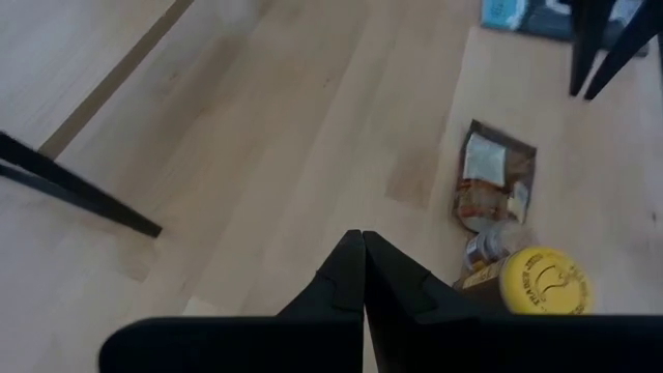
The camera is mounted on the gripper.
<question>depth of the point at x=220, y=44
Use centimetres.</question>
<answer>Roughly 41 centimetres.</answer>
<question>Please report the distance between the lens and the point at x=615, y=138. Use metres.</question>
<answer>It's about 0.38 metres away.</answer>
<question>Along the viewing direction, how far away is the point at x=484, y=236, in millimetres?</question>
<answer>Roughly 281 millimetres from the viewpoint.</answer>
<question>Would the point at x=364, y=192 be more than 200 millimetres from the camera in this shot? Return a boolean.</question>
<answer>true</answer>
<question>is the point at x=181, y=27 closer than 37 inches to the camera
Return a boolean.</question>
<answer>true</answer>
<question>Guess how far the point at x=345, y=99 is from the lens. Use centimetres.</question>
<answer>The depth is 38 centimetres.</answer>
